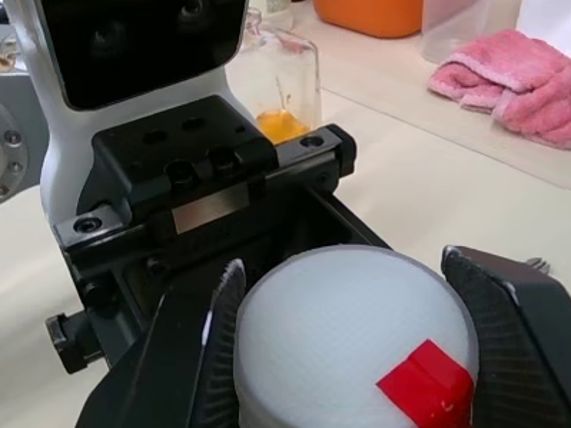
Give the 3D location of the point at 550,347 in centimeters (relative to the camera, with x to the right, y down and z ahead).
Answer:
(3.1, 1.5, 6.4)

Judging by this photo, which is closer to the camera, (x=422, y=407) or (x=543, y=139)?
(x=422, y=407)

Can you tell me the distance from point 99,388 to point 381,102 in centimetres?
51.2

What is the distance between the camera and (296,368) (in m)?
0.076

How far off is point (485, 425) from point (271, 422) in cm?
2.9

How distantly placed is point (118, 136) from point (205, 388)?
0.085m

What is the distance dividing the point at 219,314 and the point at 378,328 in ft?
0.074

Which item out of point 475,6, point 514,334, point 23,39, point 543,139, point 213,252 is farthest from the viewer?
point 475,6

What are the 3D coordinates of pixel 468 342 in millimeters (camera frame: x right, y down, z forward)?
(26, 18, 78)

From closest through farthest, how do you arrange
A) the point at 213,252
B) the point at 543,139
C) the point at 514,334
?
1. the point at 514,334
2. the point at 213,252
3. the point at 543,139

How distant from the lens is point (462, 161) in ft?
1.512

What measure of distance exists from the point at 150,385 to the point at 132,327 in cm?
6.7

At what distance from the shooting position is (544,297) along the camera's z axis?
0.071 m

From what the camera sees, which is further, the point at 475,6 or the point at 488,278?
the point at 475,6

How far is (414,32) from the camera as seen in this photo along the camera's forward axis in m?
0.654

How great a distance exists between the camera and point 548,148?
46.5 cm

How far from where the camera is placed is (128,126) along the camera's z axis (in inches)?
5.33

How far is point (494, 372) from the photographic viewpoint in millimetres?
73

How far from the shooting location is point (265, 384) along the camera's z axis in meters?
0.076

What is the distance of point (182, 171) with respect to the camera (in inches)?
5.11

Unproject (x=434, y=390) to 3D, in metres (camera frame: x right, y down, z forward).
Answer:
(0.019, 0.023, 0.072)

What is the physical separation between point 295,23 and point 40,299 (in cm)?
50.2
